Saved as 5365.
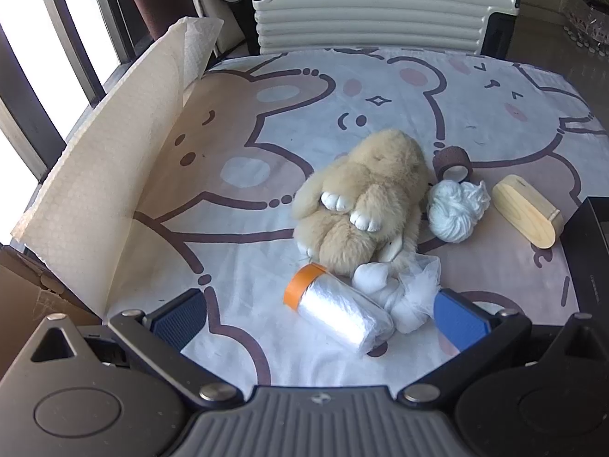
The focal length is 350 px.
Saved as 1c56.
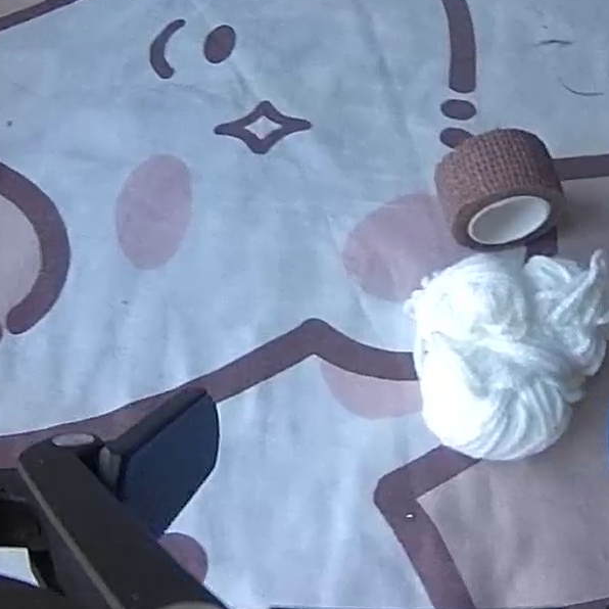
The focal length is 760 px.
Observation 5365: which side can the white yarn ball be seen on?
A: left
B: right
B
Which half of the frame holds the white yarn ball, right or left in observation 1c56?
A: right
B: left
A
